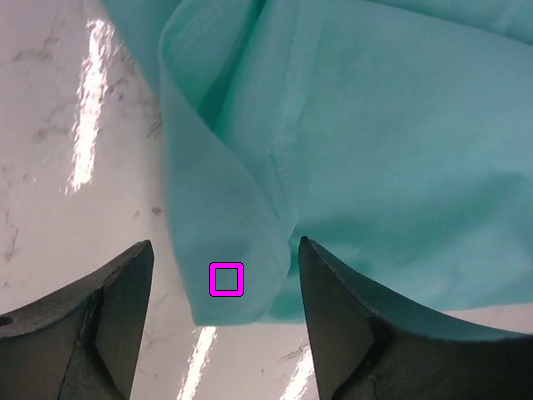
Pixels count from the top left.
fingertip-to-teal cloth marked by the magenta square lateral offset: Right by 0.1 centimeters.
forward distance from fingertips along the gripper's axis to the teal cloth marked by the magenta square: 0.7 centimeters.
